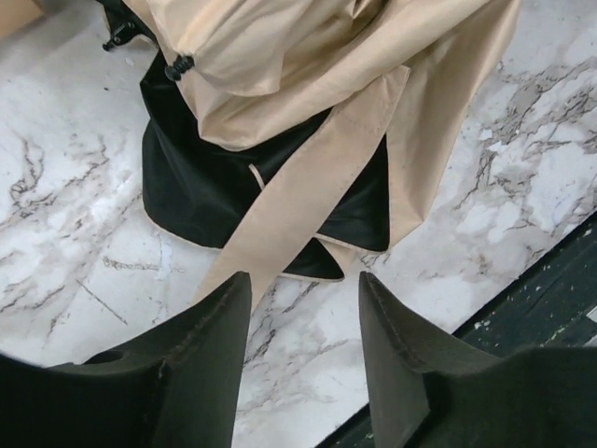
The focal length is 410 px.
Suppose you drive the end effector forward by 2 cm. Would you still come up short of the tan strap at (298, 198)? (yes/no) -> yes
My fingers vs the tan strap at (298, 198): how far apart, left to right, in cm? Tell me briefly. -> Should be 0.3 cm to the left.
